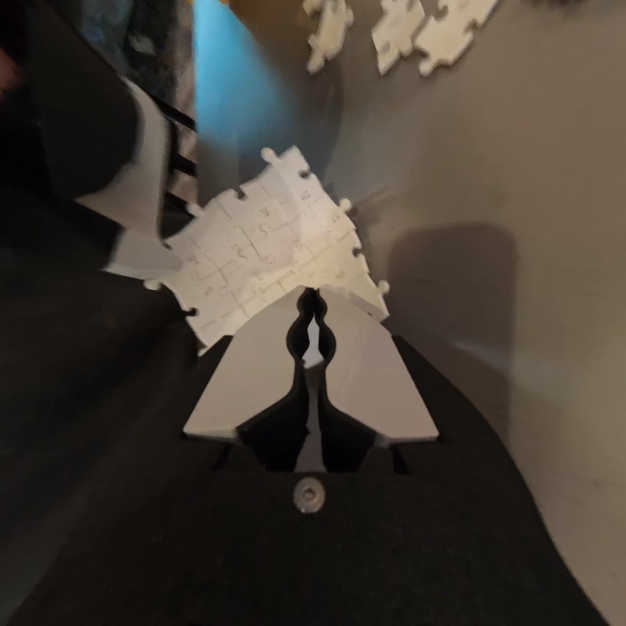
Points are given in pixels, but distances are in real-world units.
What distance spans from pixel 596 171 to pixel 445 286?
2.22 inches

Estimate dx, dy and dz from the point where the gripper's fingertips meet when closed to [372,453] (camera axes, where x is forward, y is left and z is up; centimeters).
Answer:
(-8.4, -1.4, -4.2)

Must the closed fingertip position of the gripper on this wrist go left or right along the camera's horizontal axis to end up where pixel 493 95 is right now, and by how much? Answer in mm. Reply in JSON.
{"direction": "right", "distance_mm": 73}

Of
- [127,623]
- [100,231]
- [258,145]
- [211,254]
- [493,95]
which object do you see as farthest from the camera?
[258,145]

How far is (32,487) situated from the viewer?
0.18 m

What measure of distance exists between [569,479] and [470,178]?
0.375 feet

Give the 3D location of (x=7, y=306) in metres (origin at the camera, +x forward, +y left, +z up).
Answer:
(0.189, 0.220, 0.005)

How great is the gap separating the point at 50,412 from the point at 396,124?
0.29 meters

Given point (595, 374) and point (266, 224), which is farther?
point (266, 224)

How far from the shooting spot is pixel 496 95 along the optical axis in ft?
0.34

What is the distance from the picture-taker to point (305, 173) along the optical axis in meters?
0.15

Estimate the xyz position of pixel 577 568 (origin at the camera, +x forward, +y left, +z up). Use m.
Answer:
(0.082, -0.082, -0.079)

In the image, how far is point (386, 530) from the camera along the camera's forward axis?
1.76 inches

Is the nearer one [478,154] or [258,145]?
[478,154]

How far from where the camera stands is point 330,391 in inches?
2.91

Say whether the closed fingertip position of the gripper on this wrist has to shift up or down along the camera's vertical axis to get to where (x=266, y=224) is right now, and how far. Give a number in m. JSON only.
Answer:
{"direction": "up", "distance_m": 0.040}

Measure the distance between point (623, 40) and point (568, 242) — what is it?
0.06 meters

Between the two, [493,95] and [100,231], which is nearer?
[100,231]

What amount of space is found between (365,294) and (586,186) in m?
0.09

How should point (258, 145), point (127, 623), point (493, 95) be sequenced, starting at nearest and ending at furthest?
point (127, 623) → point (493, 95) → point (258, 145)

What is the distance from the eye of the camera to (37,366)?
0.19 m

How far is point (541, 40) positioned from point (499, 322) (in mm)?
105

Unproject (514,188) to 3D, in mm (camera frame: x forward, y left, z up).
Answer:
(100, -76, 47)

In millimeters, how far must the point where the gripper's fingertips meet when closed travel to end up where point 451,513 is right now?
110

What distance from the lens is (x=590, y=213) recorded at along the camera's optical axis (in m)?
0.09

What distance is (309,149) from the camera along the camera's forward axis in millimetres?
179

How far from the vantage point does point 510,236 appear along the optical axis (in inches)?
3.93
